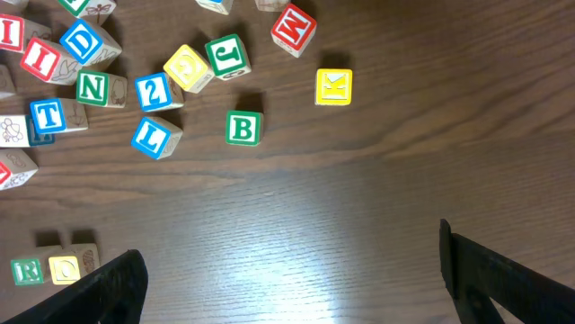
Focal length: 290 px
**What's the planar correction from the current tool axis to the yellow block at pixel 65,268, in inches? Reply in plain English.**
Aligning the claw with the yellow block at pixel 65,268 in the end effector's frame takes 8.8in to the left and 5.9in down.

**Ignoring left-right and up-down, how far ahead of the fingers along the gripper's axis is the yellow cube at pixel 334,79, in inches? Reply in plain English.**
Around 7.5in to go.

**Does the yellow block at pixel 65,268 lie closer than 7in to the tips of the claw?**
no

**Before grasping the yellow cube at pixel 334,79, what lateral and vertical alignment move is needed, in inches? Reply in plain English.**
1.7in to the right and 1.2in up in the gripper's own frame.

